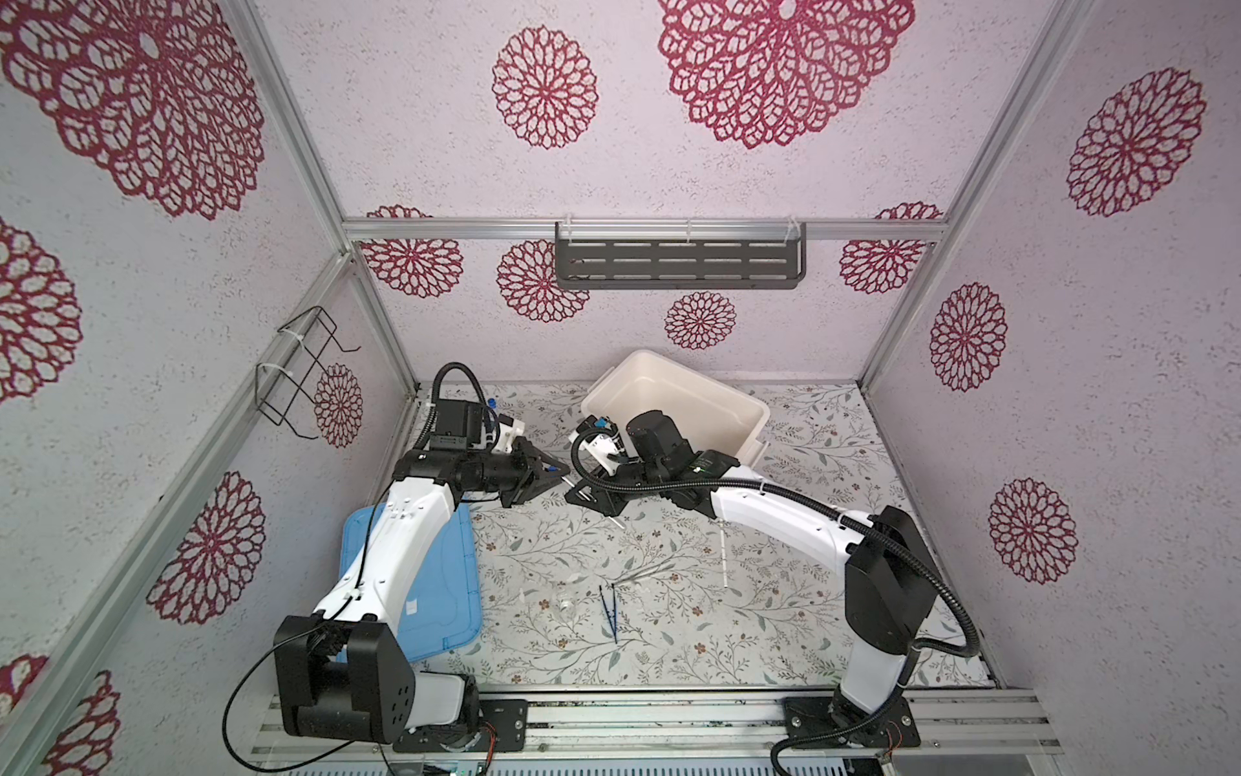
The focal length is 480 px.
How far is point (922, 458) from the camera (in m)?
1.105
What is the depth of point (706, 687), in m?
0.805
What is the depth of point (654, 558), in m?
0.936
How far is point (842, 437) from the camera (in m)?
1.132
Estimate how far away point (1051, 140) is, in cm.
75.1
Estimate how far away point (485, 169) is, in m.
0.875
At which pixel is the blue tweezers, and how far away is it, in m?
(611, 612), 0.868 m
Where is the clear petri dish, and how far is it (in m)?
(565, 606), 0.878 m
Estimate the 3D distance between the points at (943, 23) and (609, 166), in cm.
54.2
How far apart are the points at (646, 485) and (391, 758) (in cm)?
56.8
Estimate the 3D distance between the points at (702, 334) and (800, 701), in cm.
79.1
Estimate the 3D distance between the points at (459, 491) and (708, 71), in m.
0.750
